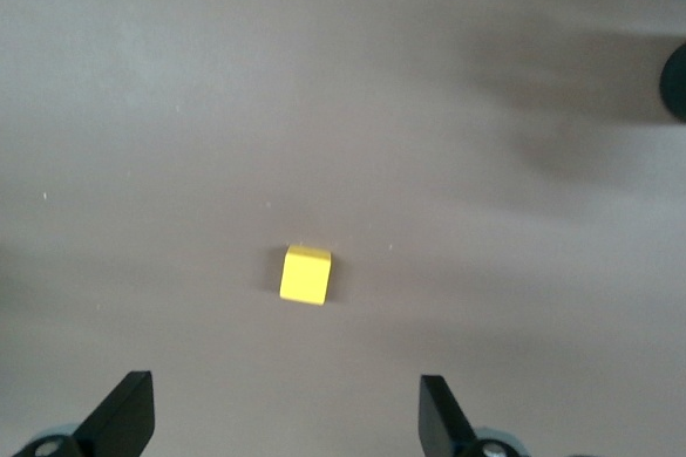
Q1. Distance of the block @ <306, 265> from the gripper fingertips?
A1. about 32.6 centimetres

